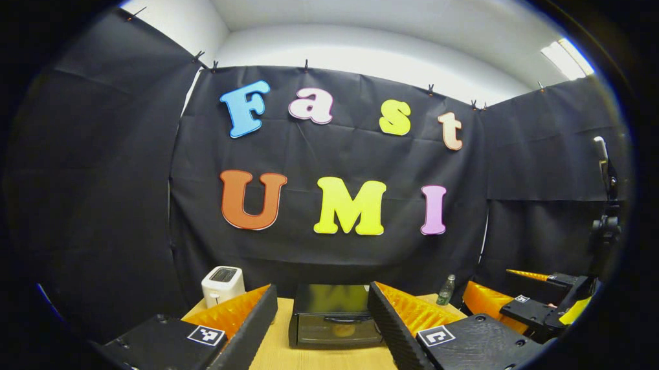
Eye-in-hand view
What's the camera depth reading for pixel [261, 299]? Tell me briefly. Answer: From the viewpoint of this photo, pixel [261, 299] is 10.6 centimetres away.
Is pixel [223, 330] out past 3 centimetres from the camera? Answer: Yes
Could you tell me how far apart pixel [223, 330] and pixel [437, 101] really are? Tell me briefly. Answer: Measured in 3D, the distance from pixel [223, 330] to pixel [437, 101] is 138.8 centimetres.
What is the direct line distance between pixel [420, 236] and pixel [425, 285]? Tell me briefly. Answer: The Euclidean distance from pixel [420, 236] to pixel [425, 285] measures 33.3 centimetres.
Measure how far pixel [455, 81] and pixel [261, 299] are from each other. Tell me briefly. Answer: distance from pixel [455, 81] to pixel [261, 299] is roughly 162.6 centimetres
